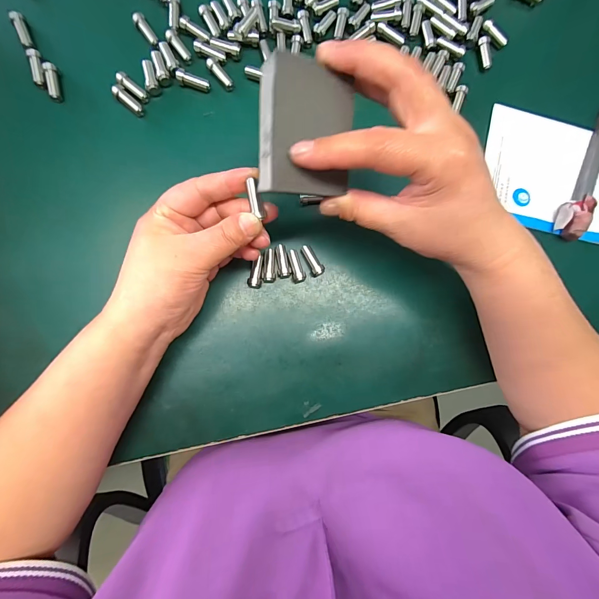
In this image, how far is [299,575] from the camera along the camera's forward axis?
17.1 centimetres

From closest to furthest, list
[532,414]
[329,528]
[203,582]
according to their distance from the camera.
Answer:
[203,582], [329,528], [532,414]

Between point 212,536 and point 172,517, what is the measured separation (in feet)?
0.125

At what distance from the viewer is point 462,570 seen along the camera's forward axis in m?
0.168

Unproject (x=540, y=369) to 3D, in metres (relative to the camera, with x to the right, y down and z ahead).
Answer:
(0.177, 0.052, 0.237)

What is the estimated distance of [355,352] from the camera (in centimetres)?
27.0

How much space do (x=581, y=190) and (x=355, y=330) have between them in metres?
0.239

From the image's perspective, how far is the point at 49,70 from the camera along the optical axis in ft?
0.849

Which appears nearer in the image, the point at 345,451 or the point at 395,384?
the point at 345,451

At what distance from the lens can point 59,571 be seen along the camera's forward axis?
19.7 centimetres

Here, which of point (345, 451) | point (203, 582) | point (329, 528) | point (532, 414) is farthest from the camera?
point (532, 414)

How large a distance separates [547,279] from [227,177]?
216 mm

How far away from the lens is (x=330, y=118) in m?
0.181

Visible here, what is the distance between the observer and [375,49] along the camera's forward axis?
16.2cm

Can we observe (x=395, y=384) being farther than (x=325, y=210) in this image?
Yes

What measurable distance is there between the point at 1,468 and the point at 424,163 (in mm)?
295

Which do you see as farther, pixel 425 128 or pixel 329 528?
pixel 329 528

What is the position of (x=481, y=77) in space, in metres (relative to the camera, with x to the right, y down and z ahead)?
(0.168, -0.205, 0.298)

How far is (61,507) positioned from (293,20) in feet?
1.336

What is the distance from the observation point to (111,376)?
0.654 ft

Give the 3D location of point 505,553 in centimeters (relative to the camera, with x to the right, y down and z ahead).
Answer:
(10.9, 13.4, 17.0)

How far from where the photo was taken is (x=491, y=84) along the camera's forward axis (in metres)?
0.300

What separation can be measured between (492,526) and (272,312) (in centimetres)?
19.6
